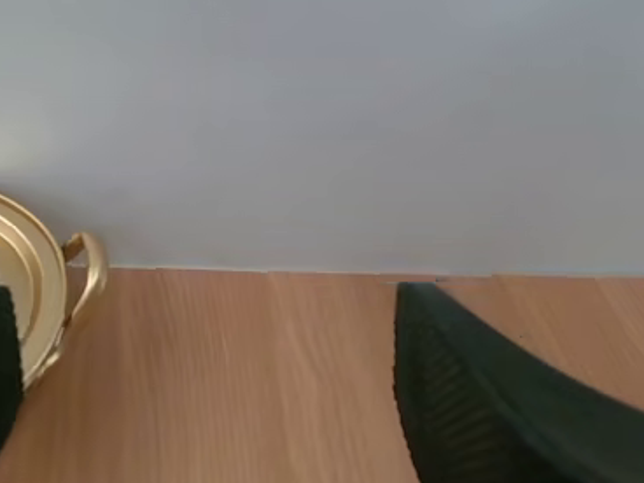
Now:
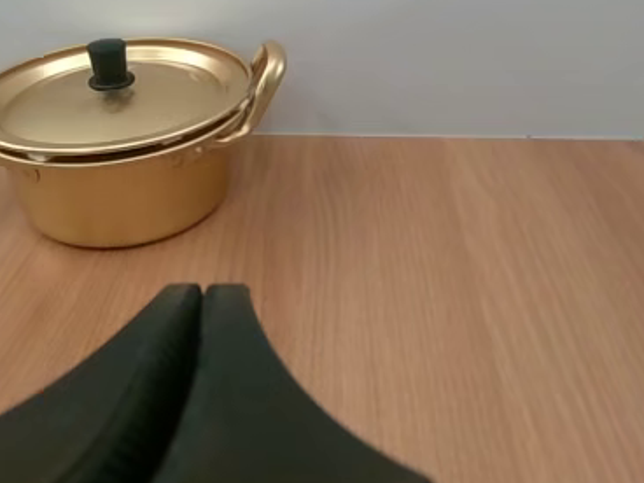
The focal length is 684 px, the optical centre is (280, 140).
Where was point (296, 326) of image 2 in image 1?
out of view
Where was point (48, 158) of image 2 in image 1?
out of view
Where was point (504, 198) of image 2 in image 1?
[325, 374]
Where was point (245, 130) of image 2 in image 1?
[59, 355]
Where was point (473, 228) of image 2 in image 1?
[295, 425]
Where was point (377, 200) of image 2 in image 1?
[199, 384]
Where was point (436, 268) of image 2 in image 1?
out of view
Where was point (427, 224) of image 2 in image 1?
[251, 423]
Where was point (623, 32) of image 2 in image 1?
[452, 196]
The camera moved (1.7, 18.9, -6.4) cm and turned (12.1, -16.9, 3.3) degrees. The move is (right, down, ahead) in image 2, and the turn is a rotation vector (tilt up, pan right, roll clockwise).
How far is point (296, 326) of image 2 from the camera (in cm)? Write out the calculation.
In image 1: out of view, so can't triangulate
Depth by eye ≈ 32.9 cm
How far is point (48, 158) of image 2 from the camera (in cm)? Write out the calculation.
In image 1: out of view, so can't triangulate
Depth by eye ≈ 34.6 cm
